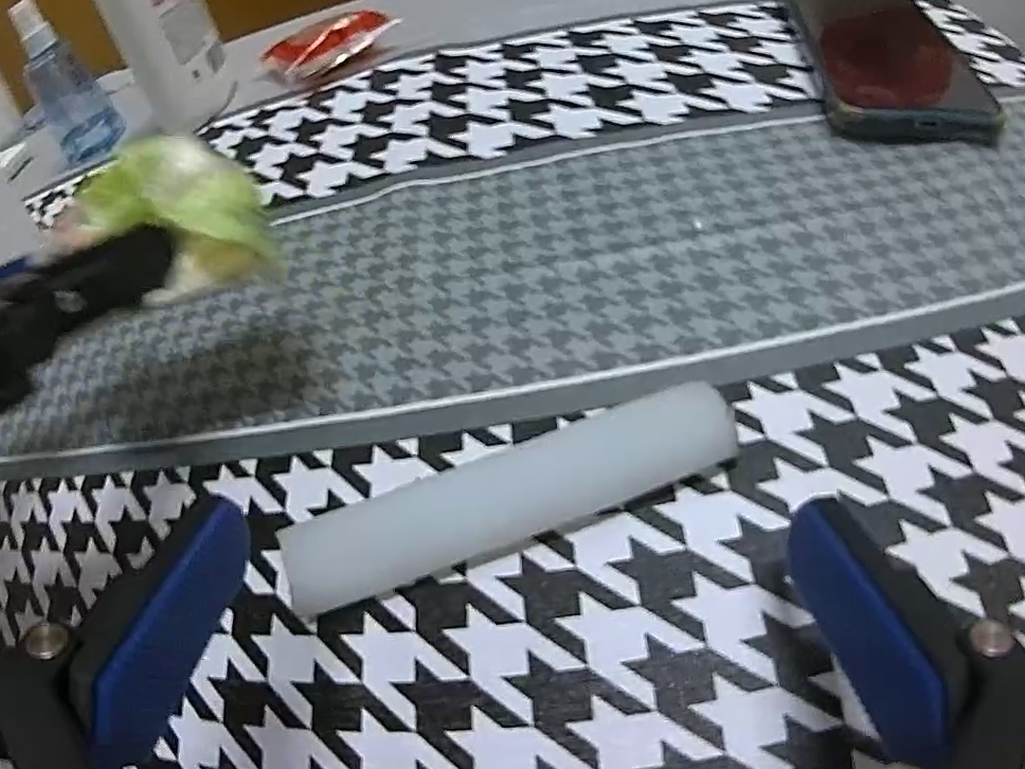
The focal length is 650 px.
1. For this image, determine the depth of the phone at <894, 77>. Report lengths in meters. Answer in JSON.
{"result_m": 0.220}
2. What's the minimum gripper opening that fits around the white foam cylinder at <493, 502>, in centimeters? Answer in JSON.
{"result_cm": 2.1}
